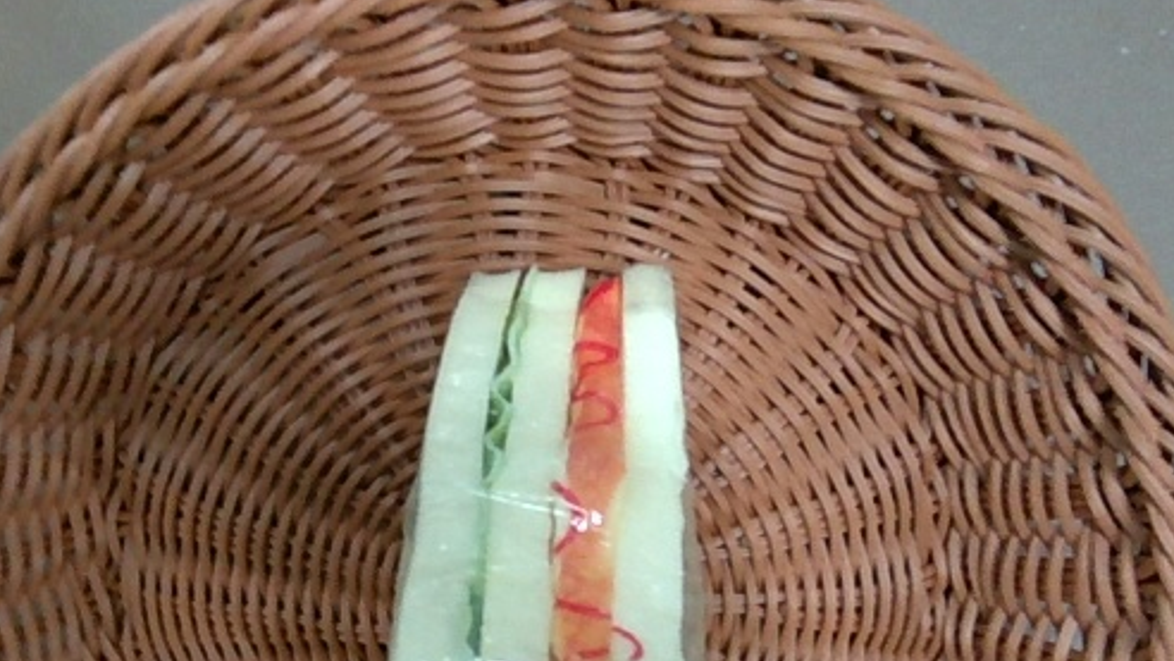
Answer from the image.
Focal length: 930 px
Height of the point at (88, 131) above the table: 2.2 inches.
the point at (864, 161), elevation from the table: 1.5 inches.
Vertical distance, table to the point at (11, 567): 1.3 inches.
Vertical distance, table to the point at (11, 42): 0.0 inches.
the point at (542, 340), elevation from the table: 1.9 inches.
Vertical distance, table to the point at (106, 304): 1.2 inches.
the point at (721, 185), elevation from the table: 0.6 inches.
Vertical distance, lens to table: 9.5 inches.
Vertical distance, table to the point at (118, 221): 1.5 inches.
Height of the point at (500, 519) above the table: 3.0 inches.
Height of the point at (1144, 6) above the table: 0.0 inches.
